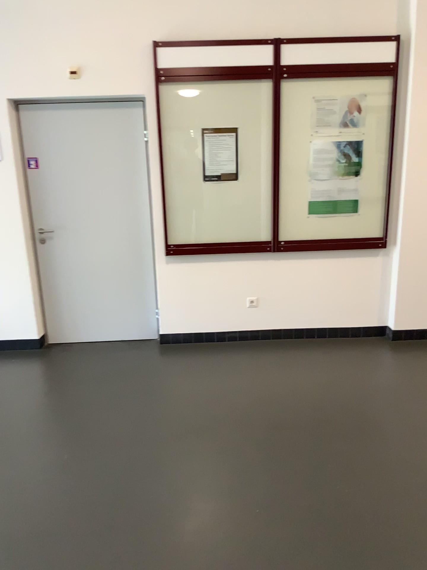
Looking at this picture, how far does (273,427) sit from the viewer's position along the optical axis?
2793 mm

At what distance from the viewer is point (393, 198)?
151 inches

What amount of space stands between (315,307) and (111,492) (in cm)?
241

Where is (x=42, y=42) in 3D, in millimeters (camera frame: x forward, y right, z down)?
(3496, -1263, -1751)

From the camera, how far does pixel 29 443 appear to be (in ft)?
8.91

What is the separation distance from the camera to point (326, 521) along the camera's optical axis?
81.7 inches

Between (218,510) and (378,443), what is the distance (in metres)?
1.01

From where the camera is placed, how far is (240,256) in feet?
13.0

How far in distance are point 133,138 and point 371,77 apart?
1.90 m

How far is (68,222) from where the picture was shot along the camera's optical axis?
3953mm

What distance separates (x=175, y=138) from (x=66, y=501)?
2627 millimetres

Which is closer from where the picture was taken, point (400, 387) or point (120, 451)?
point (120, 451)

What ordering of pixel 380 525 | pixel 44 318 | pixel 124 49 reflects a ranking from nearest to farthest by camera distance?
1. pixel 380 525
2. pixel 124 49
3. pixel 44 318

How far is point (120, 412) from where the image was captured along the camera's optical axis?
119 inches

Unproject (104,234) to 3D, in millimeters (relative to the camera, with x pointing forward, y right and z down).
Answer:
(3986, -914, -380)

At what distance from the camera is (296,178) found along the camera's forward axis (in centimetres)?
379

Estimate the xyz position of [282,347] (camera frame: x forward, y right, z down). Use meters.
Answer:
(3.96, 0.59, 0.58)

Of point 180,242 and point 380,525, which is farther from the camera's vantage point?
point 180,242

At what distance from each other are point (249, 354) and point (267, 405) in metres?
0.83

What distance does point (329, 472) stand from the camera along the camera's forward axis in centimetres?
238

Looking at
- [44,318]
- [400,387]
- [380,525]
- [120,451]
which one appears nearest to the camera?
[380,525]

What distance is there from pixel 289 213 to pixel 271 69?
1.11 meters

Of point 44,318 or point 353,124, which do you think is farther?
point 44,318
